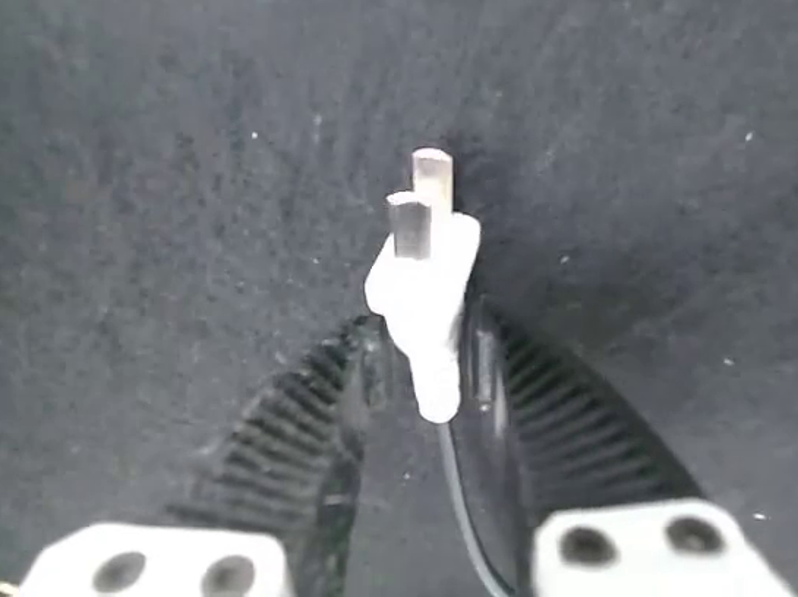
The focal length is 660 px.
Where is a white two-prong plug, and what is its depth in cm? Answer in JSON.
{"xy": [423, 281], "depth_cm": 10.8}
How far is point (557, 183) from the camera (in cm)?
10.9
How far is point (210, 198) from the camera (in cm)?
11.4
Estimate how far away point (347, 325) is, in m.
0.12
